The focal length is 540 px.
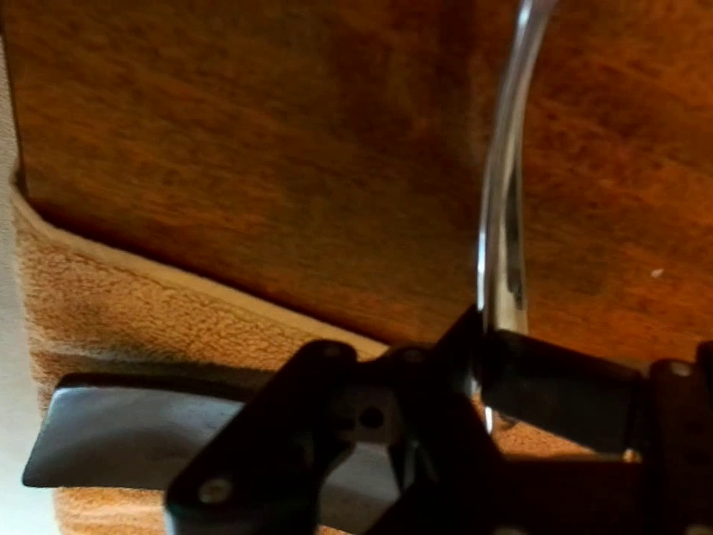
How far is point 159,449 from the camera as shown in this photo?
246 millimetres

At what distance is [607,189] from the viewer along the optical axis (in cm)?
14.8

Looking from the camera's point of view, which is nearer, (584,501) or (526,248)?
(584,501)

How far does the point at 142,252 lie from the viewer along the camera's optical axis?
0.183m

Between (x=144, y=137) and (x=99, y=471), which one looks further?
(x=99, y=471)

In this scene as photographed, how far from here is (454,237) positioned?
0.167 meters

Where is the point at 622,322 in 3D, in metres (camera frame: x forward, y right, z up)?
(0.187, 0.093, -0.019)

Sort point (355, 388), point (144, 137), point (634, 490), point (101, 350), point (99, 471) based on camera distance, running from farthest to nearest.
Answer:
point (99, 471)
point (101, 350)
point (144, 137)
point (355, 388)
point (634, 490)

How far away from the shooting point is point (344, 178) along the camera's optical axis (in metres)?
0.154

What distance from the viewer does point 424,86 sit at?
0.132 metres

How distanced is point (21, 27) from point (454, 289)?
0.139 metres

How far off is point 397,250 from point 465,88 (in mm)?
57

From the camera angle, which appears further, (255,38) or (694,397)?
(255,38)

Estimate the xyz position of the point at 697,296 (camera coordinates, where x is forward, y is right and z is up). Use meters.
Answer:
(0.175, 0.111, -0.009)

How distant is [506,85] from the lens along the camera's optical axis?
0.128m

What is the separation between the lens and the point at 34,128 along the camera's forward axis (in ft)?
0.499

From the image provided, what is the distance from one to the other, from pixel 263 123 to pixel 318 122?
1.5 centimetres

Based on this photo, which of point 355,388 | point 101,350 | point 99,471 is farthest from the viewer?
point 99,471

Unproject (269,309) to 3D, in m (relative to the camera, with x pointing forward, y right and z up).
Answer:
(0.192, -0.031, -0.015)

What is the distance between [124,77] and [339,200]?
0.209 feet

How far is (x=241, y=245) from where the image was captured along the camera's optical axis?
0.580 feet
